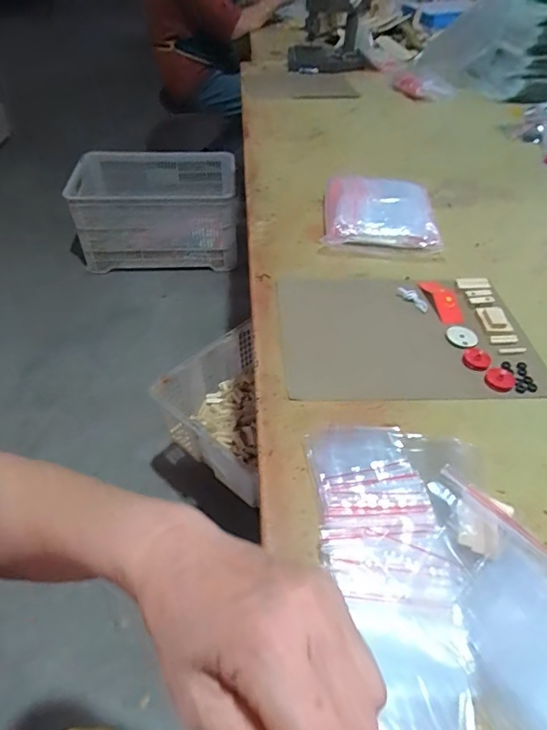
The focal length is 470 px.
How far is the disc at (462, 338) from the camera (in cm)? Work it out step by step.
Opposite edges: (446, 331), (477, 344)
True size ~ 4.0 cm
Apparent size = sqrt((477 - 446)**2 + (344 - 331)**2) = 34 px
Depth = focal length * true size / apparent size = 470 * 4.0 / 34 = 55.3 cm
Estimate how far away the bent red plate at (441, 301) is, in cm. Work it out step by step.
Opposite edges: (430, 281), (458, 324)
True size ~ 6.4 cm
Apparent size = sqrt((458 - 430)**2 + (324 - 281)**2) = 51 px
Depth = focal length * true size / apparent size = 470 * 6.4 / 51 = 59.0 cm
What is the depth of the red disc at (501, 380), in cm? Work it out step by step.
Opposite edges: (484, 380), (515, 380)
True size ~ 3.3 cm
Apparent size = 515 - 484 = 31 px
Depth = focal length * true size / apparent size = 470 * 3.3 / 31 = 50.0 cm
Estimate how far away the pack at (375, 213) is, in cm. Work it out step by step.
Opposite edges: (323, 211), (435, 217)
True size ~ 17.1 cm
Apparent size = sqrt((435 - 323)**2 + (217 - 211)**2) = 112 px
Depth = focal length * true size / apparent size = 470 * 17.1 / 112 = 71.8 cm
